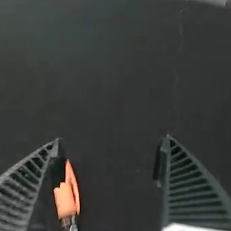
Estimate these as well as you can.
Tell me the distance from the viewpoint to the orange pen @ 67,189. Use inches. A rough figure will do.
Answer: around 9 in
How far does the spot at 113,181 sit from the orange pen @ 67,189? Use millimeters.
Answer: around 34 mm
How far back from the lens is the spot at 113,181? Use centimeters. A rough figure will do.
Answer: around 23 cm
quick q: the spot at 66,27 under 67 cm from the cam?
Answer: yes
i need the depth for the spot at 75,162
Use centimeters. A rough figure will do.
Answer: around 23 cm
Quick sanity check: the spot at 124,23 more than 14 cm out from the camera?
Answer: yes
